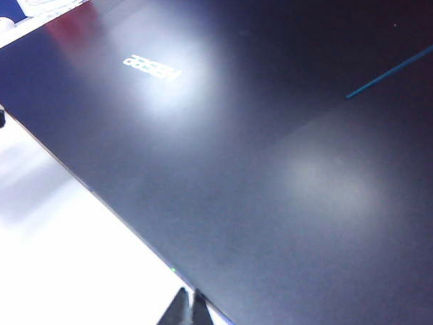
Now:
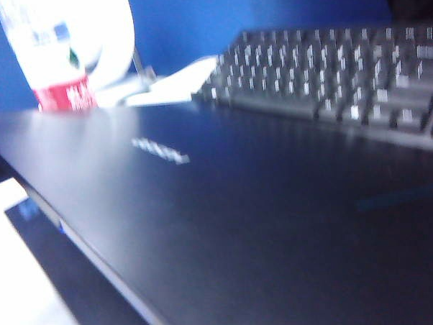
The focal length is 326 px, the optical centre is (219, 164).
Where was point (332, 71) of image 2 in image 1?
out of view
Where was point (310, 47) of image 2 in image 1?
out of view
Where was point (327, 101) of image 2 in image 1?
out of view
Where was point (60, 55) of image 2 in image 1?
out of view
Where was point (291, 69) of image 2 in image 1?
out of view
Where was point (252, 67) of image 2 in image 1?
out of view
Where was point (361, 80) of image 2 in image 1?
out of view
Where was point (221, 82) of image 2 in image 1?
out of view
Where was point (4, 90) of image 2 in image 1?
out of view
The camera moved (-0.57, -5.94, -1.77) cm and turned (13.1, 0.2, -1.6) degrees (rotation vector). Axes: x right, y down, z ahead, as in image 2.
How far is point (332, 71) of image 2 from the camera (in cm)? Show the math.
Match in image 1: out of view, so can't triangulate
Depth ≈ 35.5 cm
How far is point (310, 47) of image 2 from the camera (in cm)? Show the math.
Match in image 1: out of view, so can't triangulate
Depth ≈ 39.5 cm
